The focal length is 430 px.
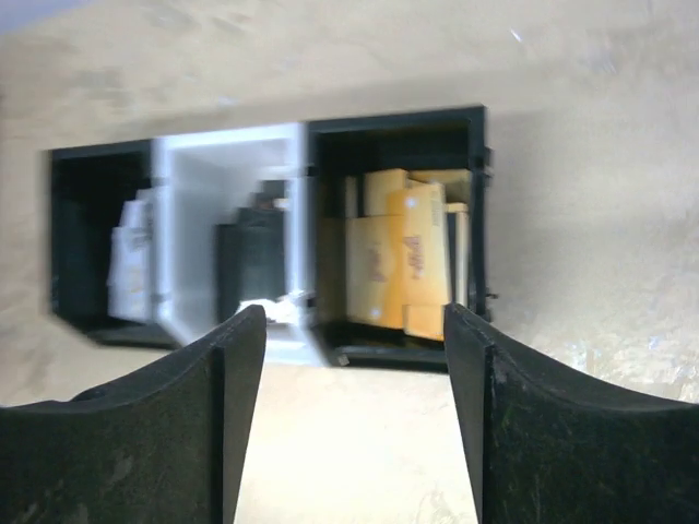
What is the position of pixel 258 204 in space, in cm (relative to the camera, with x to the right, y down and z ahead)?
(-8.6, -5.5, 37.5)

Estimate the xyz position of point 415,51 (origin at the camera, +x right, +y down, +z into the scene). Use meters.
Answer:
(0.050, -0.183, 0.360)

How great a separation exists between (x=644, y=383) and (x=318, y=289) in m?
0.248

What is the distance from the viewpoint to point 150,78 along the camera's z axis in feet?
1.430

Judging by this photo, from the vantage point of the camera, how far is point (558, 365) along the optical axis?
9.1 cm

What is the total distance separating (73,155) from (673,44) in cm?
47.8

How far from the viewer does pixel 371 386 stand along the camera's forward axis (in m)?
0.370

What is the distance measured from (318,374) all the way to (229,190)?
7.45 inches

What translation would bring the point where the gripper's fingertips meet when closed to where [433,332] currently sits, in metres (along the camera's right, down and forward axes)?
(0.057, 0.032, 0.165)

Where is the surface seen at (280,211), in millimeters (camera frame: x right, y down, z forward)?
(-66, -49, 369)

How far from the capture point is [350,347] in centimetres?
32.8

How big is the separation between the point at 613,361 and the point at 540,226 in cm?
11.4

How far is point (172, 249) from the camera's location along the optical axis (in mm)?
334

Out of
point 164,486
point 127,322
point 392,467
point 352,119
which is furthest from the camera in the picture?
point 127,322

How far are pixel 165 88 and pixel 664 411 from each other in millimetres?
489

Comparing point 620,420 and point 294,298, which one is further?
point 294,298

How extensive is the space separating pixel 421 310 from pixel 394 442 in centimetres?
12.6

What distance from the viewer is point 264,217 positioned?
37.2cm

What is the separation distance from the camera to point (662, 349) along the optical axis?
0.307m

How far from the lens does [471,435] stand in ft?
0.374

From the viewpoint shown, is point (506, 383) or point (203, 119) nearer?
point (506, 383)

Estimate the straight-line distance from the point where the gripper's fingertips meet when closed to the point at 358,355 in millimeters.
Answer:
185

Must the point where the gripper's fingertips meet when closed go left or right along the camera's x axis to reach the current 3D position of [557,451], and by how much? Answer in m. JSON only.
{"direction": "right", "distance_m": 0.032}

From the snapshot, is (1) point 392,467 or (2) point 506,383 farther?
(1) point 392,467

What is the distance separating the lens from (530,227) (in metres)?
0.334

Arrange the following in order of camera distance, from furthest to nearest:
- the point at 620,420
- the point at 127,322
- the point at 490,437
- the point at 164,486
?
1. the point at 127,322
2. the point at 490,437
3. the point at 164,486
4. the point at 620,420

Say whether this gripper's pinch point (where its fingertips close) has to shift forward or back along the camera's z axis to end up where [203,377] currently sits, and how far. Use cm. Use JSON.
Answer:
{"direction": "back", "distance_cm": 6.0}
